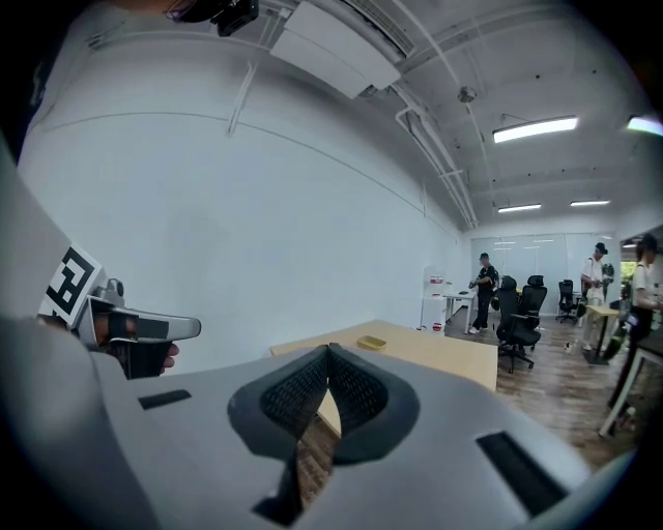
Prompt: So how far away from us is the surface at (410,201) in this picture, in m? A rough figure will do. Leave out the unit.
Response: 1.8

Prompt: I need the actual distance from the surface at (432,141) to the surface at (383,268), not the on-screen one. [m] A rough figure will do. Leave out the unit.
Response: 1.6

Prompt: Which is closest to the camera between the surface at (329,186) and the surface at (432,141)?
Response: surface at (329,186)

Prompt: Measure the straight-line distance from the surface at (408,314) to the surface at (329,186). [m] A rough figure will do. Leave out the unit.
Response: 1.7

